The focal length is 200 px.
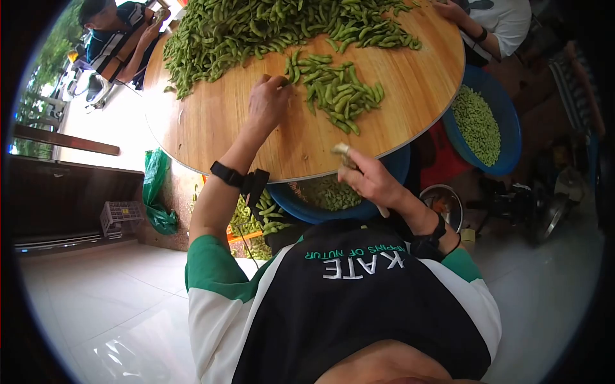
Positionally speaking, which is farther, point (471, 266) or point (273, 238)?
point (273, 238)

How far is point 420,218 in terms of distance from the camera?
0.972 feet

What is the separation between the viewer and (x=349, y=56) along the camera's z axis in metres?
0.384

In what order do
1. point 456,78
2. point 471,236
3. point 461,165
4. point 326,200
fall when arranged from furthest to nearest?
point 471,236
point 461,165
point 326,200
point 456,78

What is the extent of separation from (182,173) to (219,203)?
1.388 m

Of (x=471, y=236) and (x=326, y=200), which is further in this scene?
(x=471, y=236)

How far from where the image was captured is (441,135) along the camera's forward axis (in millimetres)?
640

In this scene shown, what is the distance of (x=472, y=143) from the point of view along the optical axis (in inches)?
21.56

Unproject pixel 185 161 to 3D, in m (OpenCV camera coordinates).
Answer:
(-0.317, -0.061, 0.422)

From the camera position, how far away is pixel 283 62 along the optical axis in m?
0.400

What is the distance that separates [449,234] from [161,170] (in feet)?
6.074

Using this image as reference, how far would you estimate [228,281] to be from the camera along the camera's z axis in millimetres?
219

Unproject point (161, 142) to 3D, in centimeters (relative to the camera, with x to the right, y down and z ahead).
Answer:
(-43.5, -12.6, 44.2)

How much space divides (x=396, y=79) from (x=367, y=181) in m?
0.274

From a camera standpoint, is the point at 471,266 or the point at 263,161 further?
the point at 263,161

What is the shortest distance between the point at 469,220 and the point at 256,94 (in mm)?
1466

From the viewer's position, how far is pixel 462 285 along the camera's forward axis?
17.9cm

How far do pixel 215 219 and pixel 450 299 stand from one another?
1.177 ft

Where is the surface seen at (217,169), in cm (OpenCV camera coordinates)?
(-15.9, -2.8, 31.0)

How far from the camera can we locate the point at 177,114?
0.436m

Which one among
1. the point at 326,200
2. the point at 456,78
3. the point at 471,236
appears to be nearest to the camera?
the point at 456,78

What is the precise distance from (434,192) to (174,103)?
135.3cm

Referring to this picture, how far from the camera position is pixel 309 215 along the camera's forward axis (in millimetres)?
511
